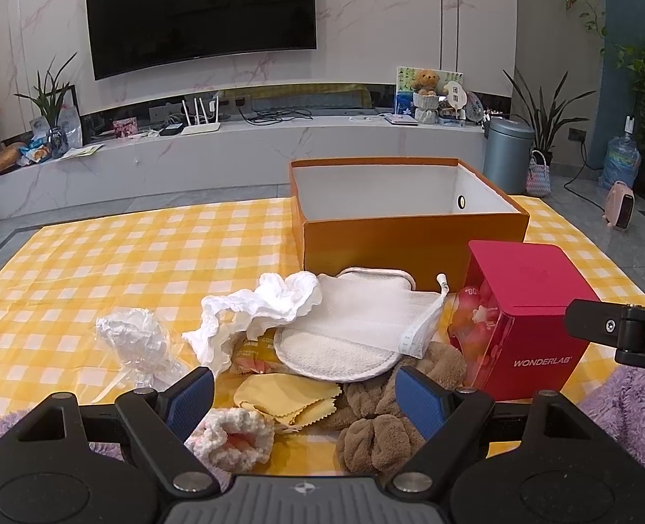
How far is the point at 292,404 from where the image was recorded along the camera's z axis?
0.30 meters

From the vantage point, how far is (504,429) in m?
0.09

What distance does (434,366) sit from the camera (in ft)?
0.89

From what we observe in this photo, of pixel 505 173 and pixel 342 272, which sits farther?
pixel 505 173

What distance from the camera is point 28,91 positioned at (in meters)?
1.55

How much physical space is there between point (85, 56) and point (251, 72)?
0.96 m

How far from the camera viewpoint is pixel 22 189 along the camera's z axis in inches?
66.00

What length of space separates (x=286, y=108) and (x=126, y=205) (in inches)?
38.62

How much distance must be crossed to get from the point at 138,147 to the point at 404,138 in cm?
132.2

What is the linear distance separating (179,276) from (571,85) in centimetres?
241.6

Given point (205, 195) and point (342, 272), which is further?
point (205, 195)

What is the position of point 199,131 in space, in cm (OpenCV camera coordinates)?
(-59.9, -65.1, 170.2)

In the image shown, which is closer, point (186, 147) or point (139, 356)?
point (139, 356)

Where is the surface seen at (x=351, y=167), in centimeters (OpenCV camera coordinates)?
(4.6, -14.6, 56.6)

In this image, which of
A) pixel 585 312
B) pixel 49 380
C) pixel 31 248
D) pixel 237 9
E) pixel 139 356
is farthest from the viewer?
pixel 237 9

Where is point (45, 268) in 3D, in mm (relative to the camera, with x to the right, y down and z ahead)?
(-482, 4, 526)

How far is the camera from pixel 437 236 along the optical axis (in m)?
0.41

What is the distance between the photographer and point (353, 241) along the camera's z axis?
0.40 meters

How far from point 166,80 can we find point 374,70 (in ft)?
3.59

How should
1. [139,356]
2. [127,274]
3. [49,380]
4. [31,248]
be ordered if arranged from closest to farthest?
1. [139,356]
2. [49,380]
3. [127,274]
4. [31,248]

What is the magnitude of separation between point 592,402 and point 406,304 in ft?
0.62

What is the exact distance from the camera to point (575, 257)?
0.54 metres

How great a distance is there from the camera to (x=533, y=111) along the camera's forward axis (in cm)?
183.1
